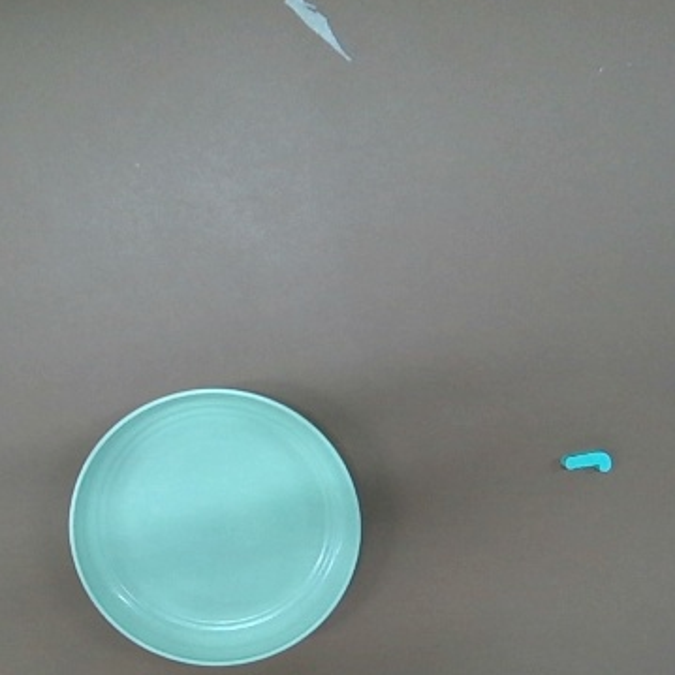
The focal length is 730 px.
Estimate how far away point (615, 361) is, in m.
0.503
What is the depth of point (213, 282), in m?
0.488
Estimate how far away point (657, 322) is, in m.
0.497
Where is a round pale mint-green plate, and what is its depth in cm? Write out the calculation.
Location: (215, 519)
Endpoints: (70, 527), (360, 527)
Span in the image = 360 - 70 = 290 px
True span ≈ 19.8 cm
Depth = focal length × true span / span in the image = 730 × 19.8 / 290 = 49.8 cm
